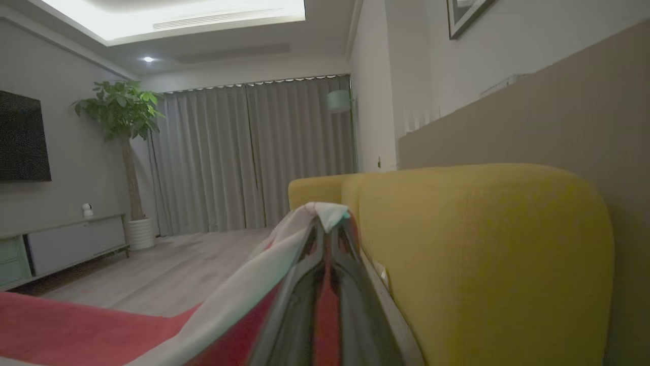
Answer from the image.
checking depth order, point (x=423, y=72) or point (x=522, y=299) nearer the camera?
The nearer to the camera, of point (x=423, y=72) and point (x=522, y=299), is point (x=522, y=299).
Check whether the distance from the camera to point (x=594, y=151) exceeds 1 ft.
Yep
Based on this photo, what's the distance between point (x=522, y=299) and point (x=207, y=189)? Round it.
Measured point to point, point (x=522, y=299) and point (x=207, y=189) are 13 ft apart.
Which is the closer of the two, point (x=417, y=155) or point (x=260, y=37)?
Of the two, point (x=417, y=155) and point (x=260, y=37), the one nearest the camera is point (x=417, y=155).
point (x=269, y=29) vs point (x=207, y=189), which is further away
Comparing point (x=207, y=189) and point (x=269, y=29), the more distant object is point (x=207, y=189).
